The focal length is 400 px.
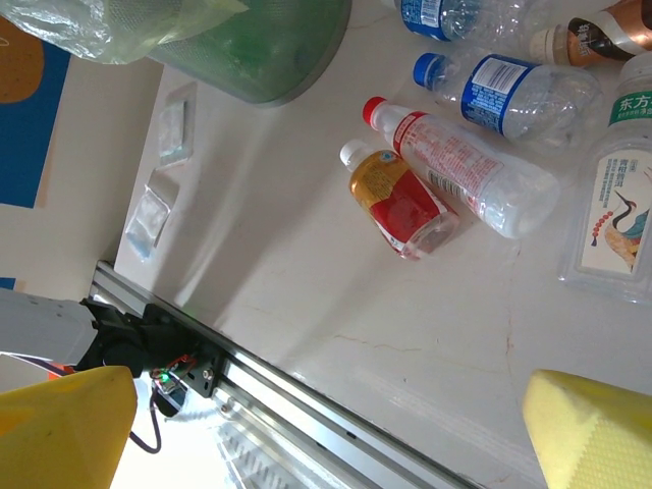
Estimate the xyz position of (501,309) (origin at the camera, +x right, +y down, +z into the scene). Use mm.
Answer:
(148, 54, 332)

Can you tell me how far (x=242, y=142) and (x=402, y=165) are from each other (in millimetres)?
284

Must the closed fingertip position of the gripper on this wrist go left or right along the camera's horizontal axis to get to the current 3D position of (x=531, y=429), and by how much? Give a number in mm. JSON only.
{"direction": "right", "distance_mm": 47}

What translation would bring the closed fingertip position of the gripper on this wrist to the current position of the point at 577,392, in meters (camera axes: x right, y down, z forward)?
(0.048, -0.005, -0.016)

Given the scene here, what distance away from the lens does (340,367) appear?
41.8cm

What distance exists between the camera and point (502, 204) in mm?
286

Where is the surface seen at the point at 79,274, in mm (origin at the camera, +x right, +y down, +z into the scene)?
(-464, 57, 755)

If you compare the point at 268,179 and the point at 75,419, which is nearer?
the point at 75,419

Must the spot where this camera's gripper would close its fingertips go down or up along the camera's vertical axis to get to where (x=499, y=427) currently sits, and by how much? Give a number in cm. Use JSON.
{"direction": "down", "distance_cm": 11.4}

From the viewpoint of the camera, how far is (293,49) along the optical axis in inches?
17.27

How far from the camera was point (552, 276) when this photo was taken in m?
0.312

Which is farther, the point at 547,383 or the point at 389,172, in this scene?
the point at 389,172

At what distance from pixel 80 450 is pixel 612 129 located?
0.329 metres

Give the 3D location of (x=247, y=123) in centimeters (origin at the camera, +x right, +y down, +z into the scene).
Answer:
(-10.8, -17.0, 56.2)

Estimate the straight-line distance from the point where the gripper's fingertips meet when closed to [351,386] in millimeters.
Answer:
334

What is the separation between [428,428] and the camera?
35.6 centimetres

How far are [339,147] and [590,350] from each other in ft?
1.011

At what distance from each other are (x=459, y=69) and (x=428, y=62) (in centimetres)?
3.9

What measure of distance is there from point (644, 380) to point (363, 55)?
1.310 feet

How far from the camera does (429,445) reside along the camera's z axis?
1.158 feet

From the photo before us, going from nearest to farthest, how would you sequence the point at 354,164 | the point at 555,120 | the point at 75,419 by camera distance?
1. the point at 75,419
2. the point at 555,120
3. the point at 354,164

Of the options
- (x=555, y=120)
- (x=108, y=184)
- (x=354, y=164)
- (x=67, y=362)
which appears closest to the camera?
(x=555, y=120)

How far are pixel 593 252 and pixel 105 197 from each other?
0.778 m

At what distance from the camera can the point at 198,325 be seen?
1.866 feet

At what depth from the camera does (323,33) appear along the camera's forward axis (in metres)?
0.451

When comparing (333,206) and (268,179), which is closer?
(333,206)

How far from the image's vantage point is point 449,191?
0.331 metres
